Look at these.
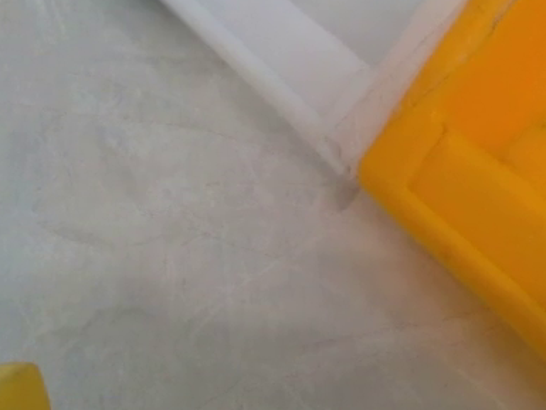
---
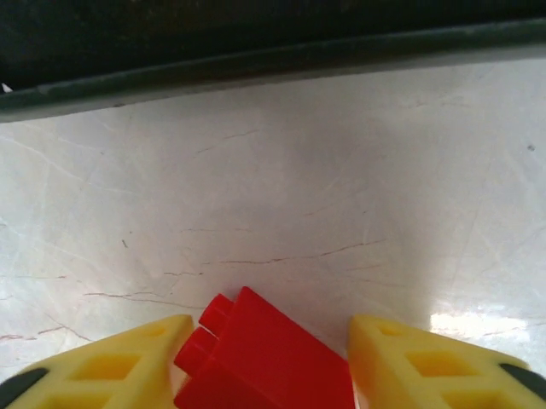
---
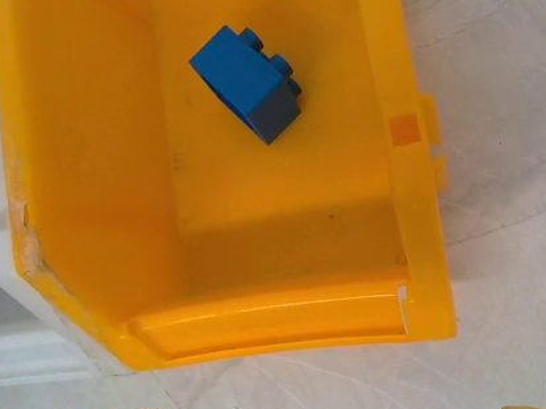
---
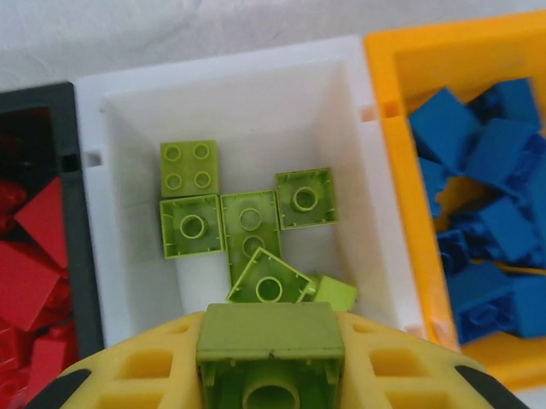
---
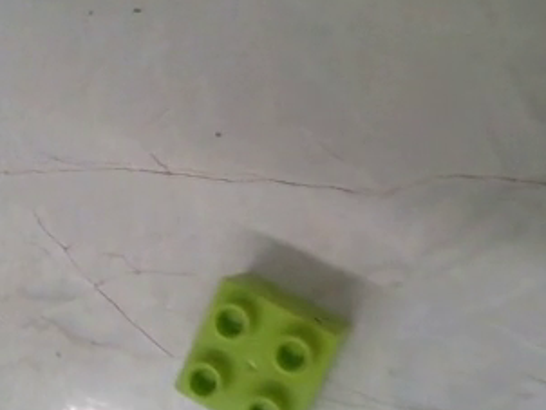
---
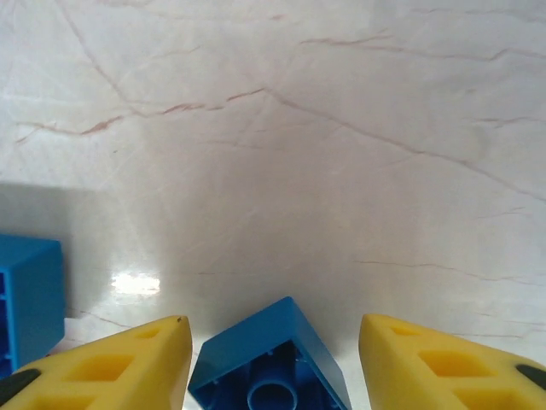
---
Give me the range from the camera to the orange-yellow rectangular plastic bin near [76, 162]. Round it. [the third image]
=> About 17 cm.
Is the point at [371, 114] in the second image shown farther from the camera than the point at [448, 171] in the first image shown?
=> No.
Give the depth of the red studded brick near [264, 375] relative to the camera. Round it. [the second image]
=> About 7 cm.
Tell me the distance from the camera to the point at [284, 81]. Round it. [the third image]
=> About 18 cm.
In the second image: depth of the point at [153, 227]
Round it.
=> About 9 cm.
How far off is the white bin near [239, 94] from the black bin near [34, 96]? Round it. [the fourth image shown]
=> About 8 cm.
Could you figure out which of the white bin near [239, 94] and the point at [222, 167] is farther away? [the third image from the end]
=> The point at [222, 167].
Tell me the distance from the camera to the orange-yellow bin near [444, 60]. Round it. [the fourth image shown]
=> About 15 cm.
